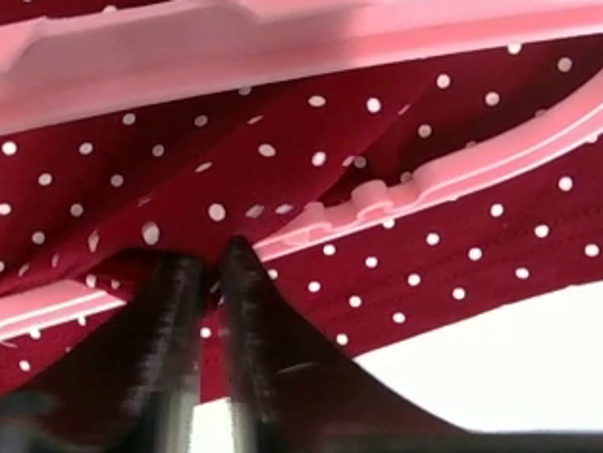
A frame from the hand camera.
depth of the surface at <303, 31>
Measure in cm.
Answer: 13.3
What's the distance from my viewpoint to the surface at <64, 317>, in cm?
Answer: 19.4
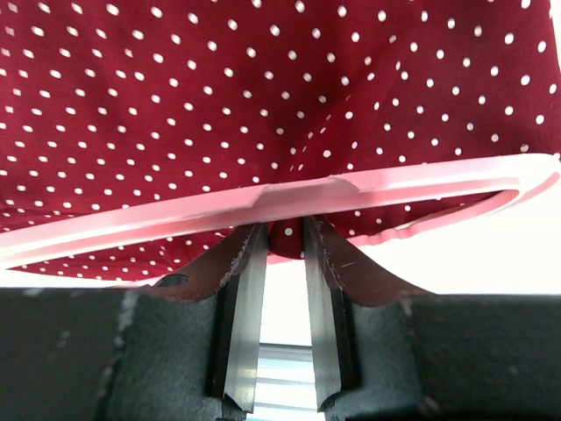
depth of the surface at <131, 217>
Measure in cm.
Answer: 12.5
What's the distance from my viewpoint to the surface at <97, 95>, in cm?
Answer: 18.0
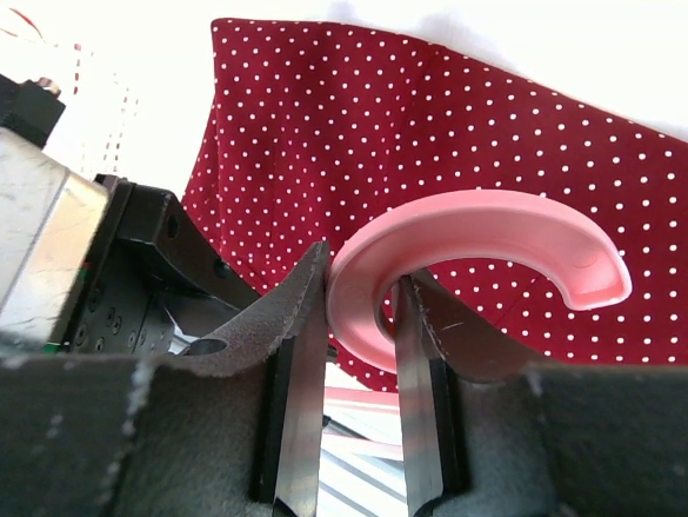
depth of the surface at <236, 205>
Measure in cm.
Answer: 38.4
What's the distance from my viewpoint to the surface at <681, 199>, in cm?
Answer: 24.5
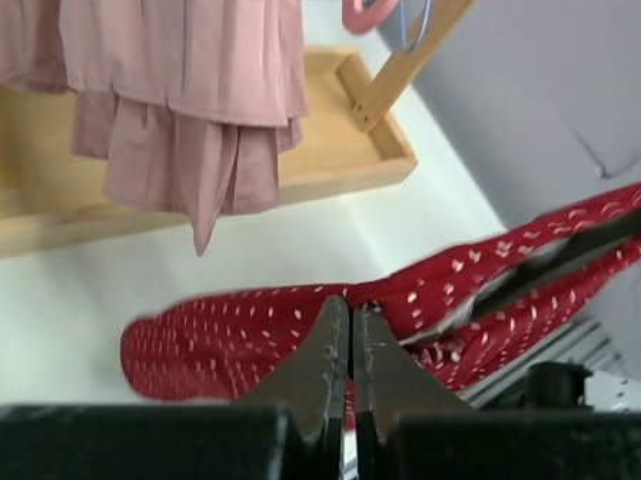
depth of the surface at <100, 375>
Measure in cm.
Answer: 55.4
What's the distance from my viewpoint to the surface at <79, 53>, in cm?
Answer: 32.7
